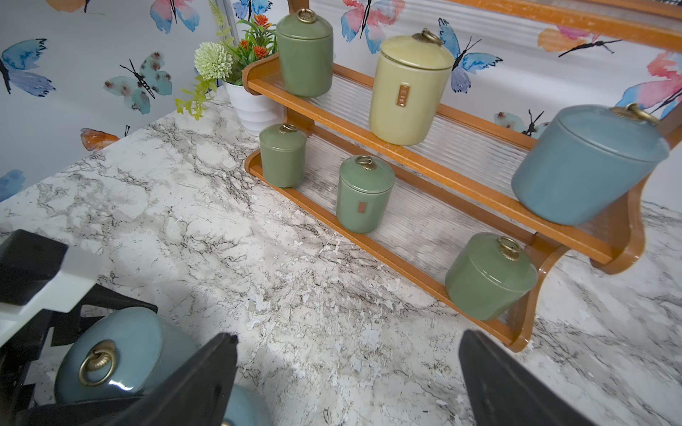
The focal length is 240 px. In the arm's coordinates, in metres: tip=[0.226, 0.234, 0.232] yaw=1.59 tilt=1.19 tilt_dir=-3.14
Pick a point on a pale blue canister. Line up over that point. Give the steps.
Pale blue canister: at (600, 147)
Where the gripper would land: (337, 406)
Offset right in the picture ≈ 0.187 m
Offset up in the picture ≈ 0.130 m
Picture right, in the arm's axes = (cos(yaw), sin(yaw)) = (cos(1.59), sin(1.59)) = (-0.019, 1.000)
Picture up, in the arm's axes = (-sin(yaw), cos(yaw)) = (-1.000, -0.019)
Move = offset right × picture right + offset up × picture up = 0.187 × (-0.019, 1.000) + 0.130 × (-1.000, -0.019) = (-0.134, 0.185) m
Goal = tip + move = (0.226, 0.234) + (-0.134, 0.185) = (0.092, 0.419) m
Distance to move = √((-0.134)² + 0.185²) = 0.228 m
Lined up before the move (within 0.02 m)? 0.228 ≥ 0.02, so no
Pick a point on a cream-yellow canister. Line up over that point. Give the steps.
Cream-yellow canister: at (415, 59)
Where the gripper would land: (337, 406)
Offset right in the picture ≈ 0.061 m
Offset up in the picture ≈ 0.232 m
Picture right, in the arm's axes = (cos(yaw), sin(yaw)) = (cos(1.59), sin(1.59)) = (-0.019, 1.000)
Picture up, in the arm's axes = (-sin(yaw), cos(yaw)) = (-1.000, -0.019)
Move = offset right × picture right + offset up × picture up = 0.061 × (-0.019, 1.000) + 0.232 × (-1.000, -0.019) = (-0.233, 0.057) m
Goal = tip + move = (0.226, 0.234) + (-0.233, 0.057) = (-0.007, 0.291) m
Distance to move = √((-0.233)² + 0.057²) = 0.240 m
Lined up before the move (within 0.02 m)? 0.240 ≥ 0.02, so no
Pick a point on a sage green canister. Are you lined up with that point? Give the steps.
Sage green canister: at (304, 30)
Where the gripper would land: (337, 406)
Offset right in the picture ≈ -0.058 m
Offset up in the picture ≈ 0.322 m
Picture right, in the arm's axes = (cos(yaw), sin(yaw)) = (cos(1.59), sin(1.59)) = (-0.019, 1.000)
Picture up, in the arm's axes = (-sin(yaw), cos(yaw)) = (-1.000, -0.019)
Move = offset right × picture right + offset up × picture up = -0.058 × (-0.019, 1.000) + 0.322 × (-1.000, -0.019) = (-0.321, -0.064) m
Goal = tip + move = (0.226, 0.234) + (-0.321, -0.064) = (-0.095, 0.170) m
Distance to move = √((-0.321)² + (-0.064)²) = 0.327 m
Lined up (within 0.02 m)? 0.327 ≥ 0.02, so no
